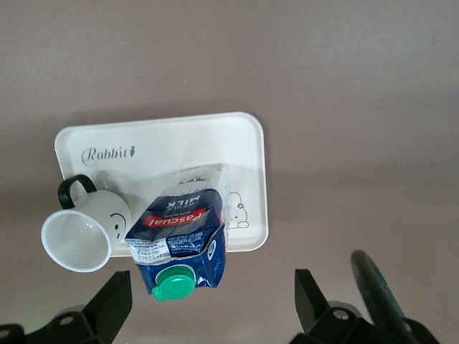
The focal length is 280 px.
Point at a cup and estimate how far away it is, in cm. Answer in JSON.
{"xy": [82, 233], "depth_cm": 41.7}
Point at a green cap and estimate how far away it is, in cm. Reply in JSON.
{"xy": [176, 279], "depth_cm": 21.5}
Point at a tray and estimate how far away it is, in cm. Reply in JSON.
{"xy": [131, 159], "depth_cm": 41.5}
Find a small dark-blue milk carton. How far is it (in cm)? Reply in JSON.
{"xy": [176, 241], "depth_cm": 22.1}
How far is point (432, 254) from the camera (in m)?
0.444
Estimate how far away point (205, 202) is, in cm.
27.9
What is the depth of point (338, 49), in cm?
35.5
